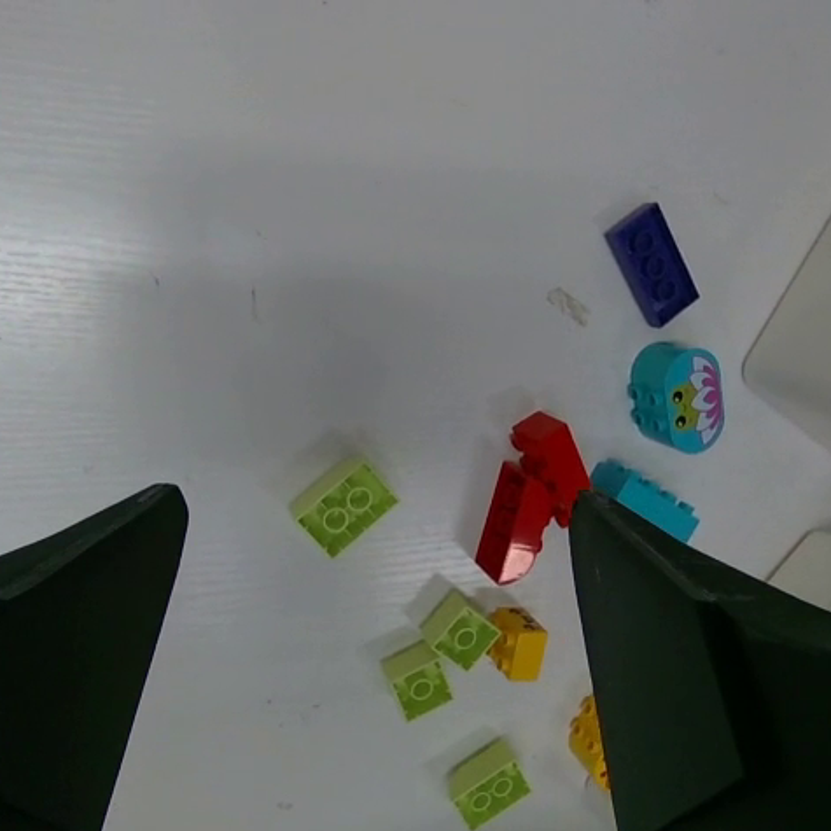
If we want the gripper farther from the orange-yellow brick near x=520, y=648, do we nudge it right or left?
left
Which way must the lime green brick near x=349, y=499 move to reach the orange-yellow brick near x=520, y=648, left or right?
right
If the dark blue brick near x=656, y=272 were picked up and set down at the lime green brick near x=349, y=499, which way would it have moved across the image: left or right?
left
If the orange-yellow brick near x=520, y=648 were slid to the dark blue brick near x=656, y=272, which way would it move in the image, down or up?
up
